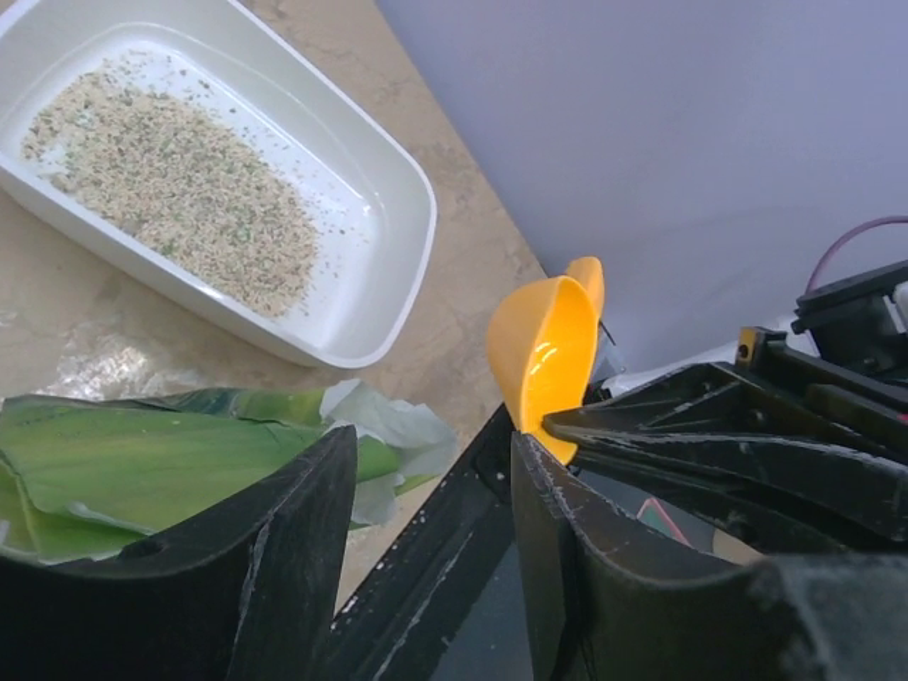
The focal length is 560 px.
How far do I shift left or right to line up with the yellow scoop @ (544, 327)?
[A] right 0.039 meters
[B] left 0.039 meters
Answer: A
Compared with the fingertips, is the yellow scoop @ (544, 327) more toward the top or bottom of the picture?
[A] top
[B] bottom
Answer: A
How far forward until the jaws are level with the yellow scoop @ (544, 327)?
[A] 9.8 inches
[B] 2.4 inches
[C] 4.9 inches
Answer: B
